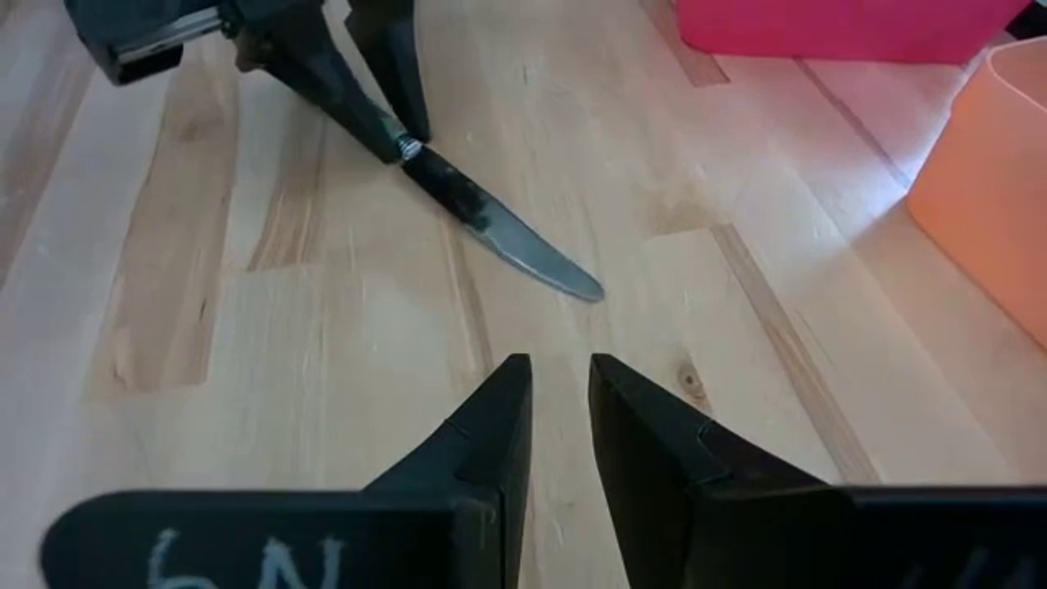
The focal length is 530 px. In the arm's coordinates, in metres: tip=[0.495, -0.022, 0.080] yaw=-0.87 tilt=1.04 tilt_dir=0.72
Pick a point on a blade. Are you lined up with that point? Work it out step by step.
Blade: at (478, 210)
Spot straight below the gripper: (559, 500)
Offset right in the picture ≈ -0.030 m
Offset up in the picture ≈ 0.121 m
Picture right, in the arm's axes = (cos(yaw), sin(yaw)) = (cos(-0.87), sin(-0.87)) = (0.645, -0.764)
Picture up, in the arm's axes = (-sin(yaw), cos(yaw)) = (0.764, 0.645)
Move = offset right · picture right + offset up · picture up = -0.030 · (0.645, -0.764) + 0.121 · (0.764, 0.645) = (0.073, 0.101) m
Goal = tip + move = (0.495, -0.022) + (0.073, 0.101) = (0.568, 0.079) m
Length of the move = √(0.073² + 0.101²) = 0.125 m
Lined up (within 0.02 m)? 0.125 ≥ 0.02, so no
